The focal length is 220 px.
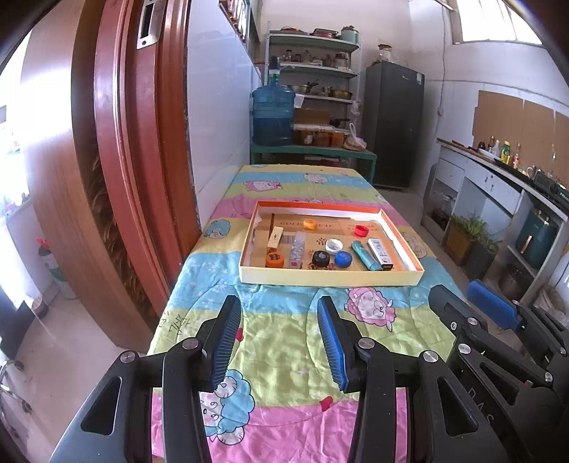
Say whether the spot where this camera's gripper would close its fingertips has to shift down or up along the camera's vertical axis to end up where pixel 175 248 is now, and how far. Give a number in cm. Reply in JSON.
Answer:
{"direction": "up", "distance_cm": 2.6}

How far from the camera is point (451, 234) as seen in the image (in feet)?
3.92

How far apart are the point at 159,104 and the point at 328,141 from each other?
1.24m

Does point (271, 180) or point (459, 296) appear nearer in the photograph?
point (459, 296)

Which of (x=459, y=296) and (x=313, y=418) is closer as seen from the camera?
(x=313, y=418)

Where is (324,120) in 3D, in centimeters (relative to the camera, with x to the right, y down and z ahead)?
(29.4, -81.1, 126.3)

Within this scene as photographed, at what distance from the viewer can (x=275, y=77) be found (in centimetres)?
103.4

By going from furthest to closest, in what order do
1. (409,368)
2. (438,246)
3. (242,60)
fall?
(438,246) → (242,60) → (409,368)

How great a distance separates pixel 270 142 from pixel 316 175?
624mm

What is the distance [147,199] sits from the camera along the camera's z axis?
30.6cm

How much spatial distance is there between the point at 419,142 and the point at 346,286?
8.594 ft

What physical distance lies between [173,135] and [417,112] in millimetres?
2511

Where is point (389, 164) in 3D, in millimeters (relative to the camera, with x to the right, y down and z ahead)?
(1209, -877, 2094)

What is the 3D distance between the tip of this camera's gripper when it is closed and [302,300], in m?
0.17

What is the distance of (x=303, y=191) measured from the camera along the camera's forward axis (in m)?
0.63

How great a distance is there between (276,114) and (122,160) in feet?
3.73

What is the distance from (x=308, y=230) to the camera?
0.44m

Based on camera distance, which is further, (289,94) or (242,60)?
(289,94)

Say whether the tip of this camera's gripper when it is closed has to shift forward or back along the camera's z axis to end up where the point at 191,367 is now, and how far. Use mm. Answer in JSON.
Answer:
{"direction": "back", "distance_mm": 65}

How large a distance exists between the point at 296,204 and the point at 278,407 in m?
0.40

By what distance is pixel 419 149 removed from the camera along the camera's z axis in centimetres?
204.0

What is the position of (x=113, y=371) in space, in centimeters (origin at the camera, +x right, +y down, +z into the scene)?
(-6.1, 4.6, 5.2)

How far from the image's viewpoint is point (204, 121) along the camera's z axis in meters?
0.40

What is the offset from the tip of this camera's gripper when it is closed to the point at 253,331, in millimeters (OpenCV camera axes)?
(-32, 71, 123)

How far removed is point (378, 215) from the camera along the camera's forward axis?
1.596 feet

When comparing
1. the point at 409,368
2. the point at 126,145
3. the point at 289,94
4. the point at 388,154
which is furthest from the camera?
the point at 388,154

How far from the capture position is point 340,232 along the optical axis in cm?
44.3
